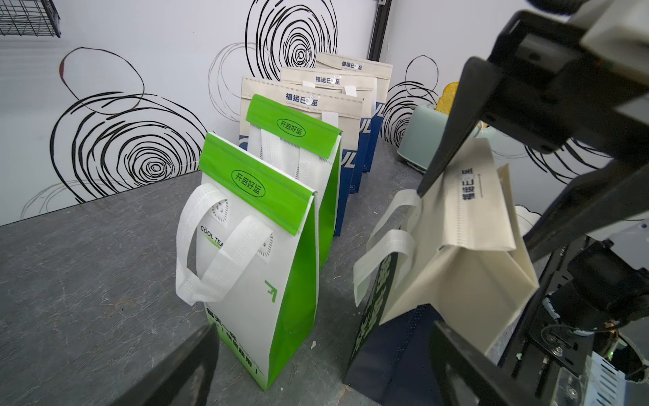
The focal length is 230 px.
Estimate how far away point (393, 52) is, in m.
0.805
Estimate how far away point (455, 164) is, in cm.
16.3
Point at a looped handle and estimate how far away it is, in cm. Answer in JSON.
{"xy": [208, 289], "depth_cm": 20.2}
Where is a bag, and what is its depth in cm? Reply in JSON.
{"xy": [248, 212], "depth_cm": 18.4}
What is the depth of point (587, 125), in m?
0.121
